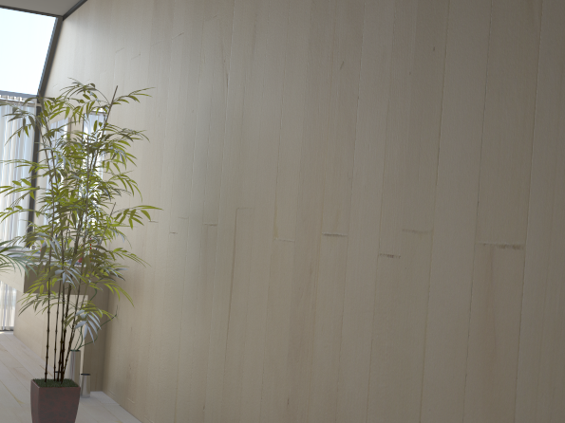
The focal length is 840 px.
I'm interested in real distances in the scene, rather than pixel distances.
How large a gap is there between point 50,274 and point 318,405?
149 centimetres

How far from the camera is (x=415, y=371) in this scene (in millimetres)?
2438

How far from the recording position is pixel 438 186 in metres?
2.41

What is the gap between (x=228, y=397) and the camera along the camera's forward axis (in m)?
3.55

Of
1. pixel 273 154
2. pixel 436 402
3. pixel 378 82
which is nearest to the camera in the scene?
pixel 436 402

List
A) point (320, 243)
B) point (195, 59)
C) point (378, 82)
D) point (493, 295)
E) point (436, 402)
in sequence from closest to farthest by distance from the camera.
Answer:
1. point (493, 295)
2. point (436, 402)
3. point (378, 82)
4. point (320, 243)
5. point (195, 59)

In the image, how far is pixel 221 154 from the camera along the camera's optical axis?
380 centimetres

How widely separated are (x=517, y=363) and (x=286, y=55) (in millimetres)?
1667

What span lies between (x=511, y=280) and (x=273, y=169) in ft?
4.55

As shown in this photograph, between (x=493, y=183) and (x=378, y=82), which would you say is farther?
(x=378, y=82)

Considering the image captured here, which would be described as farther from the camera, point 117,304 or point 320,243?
point 117,304

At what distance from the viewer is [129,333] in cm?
480

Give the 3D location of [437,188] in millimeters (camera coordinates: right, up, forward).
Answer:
(438, 66, 2413)

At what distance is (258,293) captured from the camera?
11.0 ft

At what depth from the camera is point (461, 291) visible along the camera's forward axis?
2290 millimetres

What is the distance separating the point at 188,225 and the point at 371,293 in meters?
1.63

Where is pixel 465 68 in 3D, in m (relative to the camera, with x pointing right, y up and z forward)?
(0.50, 0.39, 2.34)

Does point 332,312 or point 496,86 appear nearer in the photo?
point 496,86

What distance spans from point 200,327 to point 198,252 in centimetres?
35

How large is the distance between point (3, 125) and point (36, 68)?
1036 cm

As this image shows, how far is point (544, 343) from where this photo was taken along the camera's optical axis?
201 centimetres

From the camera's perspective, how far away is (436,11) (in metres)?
2.48

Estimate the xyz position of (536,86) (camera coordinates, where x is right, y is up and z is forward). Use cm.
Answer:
(62, 31, 210)
